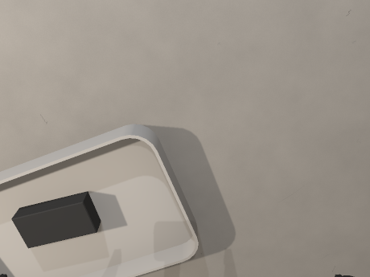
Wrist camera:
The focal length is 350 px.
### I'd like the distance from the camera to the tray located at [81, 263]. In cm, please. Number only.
38.0

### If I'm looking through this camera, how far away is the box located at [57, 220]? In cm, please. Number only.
33.3

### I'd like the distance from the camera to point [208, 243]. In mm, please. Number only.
376

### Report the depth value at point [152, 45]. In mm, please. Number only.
294

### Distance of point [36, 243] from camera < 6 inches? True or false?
false

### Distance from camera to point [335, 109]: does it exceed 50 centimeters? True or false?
false

